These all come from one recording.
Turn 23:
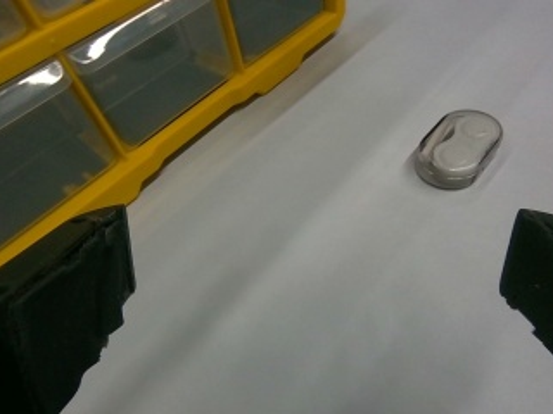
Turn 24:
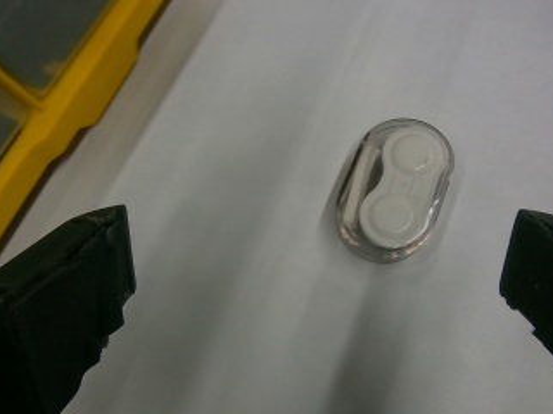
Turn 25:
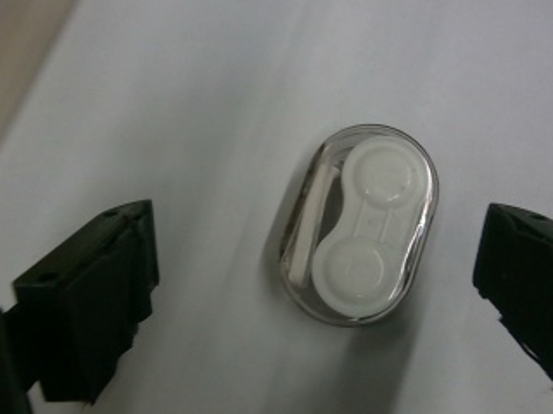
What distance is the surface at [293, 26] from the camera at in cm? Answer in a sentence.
The surface at [293, 26] sits about 15.0 centimetres away.
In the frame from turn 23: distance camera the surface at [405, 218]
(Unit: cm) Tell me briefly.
23.1 centimetres from the camera.
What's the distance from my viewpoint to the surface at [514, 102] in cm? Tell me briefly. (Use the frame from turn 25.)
Around 13.7 centimetres.
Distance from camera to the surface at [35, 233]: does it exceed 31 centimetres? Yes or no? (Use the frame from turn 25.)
No.
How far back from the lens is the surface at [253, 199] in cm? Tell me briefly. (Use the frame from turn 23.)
26.0 centimetres, roughly.
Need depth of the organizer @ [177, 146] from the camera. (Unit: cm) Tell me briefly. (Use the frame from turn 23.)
Approximately 29.1 centimetres.
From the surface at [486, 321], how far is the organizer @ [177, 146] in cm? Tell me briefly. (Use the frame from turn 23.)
Looks like 23.5 centimetres.
